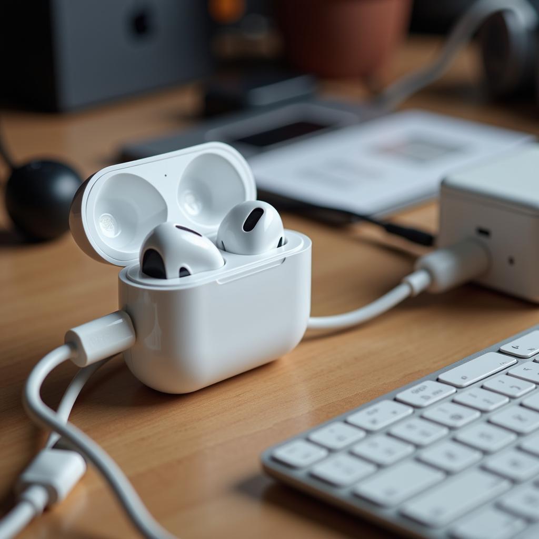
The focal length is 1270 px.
**Question:** What's the real length of the keyboard key at x=454, y=498, longest dimension?
**Answer:** The overall length of the keyboard key at x=454, y=498 works out to 2.7 centimeters.

**Question:** Figure out whether the black cable at x=347, y=218 or the keyboard key at x=454, y=498 is nearer the camera.
**Answer:** Checking the keyboard key at x=454, y=498 against the black cable at x=347, y=218, the one with less depth is the keyboard key.

**Question:** Depth to the open charging case lid, please.
**Answer:** Seen from the camera, the open charging case lid lies at a depth of 38.7 centimeters.

